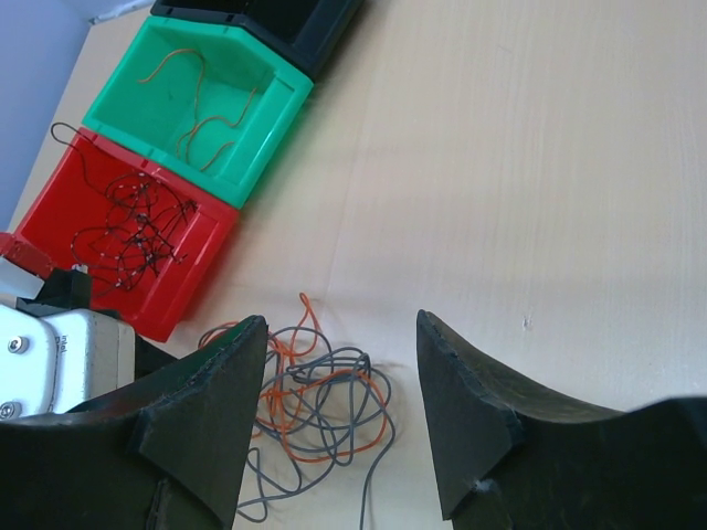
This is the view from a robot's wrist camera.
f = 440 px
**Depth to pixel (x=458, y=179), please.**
Close to 296mm.

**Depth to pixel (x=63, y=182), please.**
Close to 391mm.

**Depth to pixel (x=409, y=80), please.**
Close to 341mm.

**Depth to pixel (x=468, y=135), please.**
Close to 302mm.

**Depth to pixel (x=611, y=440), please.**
Close to 41mm.

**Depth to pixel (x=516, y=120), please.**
Close to 289mm.

